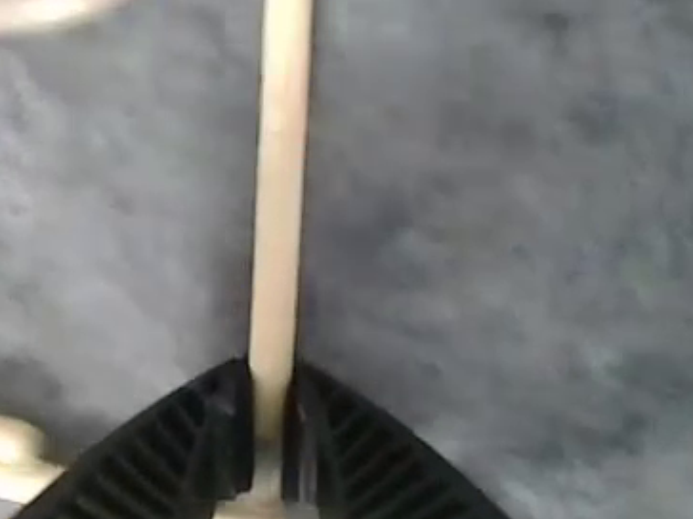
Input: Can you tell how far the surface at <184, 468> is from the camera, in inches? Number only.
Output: 4.2
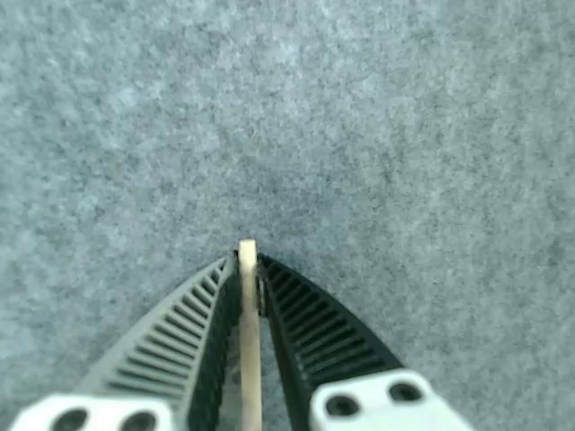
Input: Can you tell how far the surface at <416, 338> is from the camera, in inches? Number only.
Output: 5.7
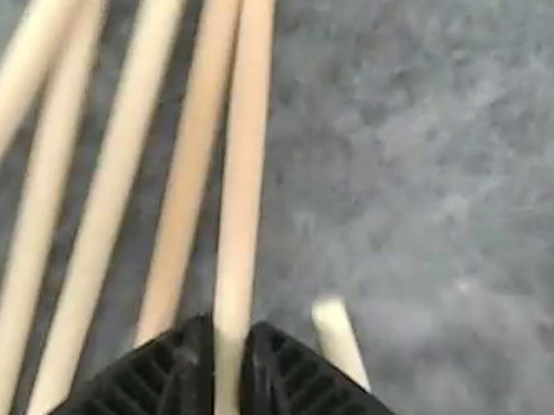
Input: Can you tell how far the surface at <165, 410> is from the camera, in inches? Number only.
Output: 4.2
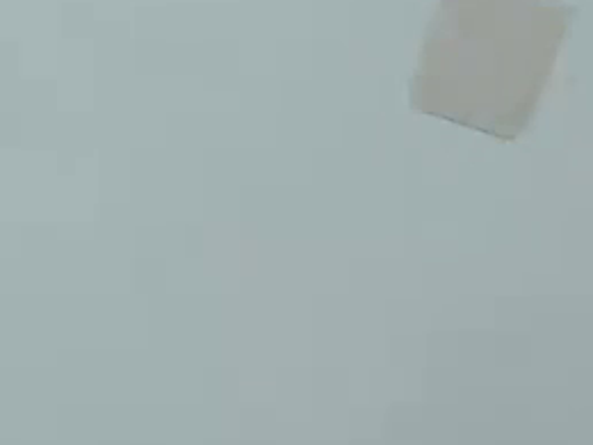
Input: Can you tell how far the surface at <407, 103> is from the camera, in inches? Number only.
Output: 14.1
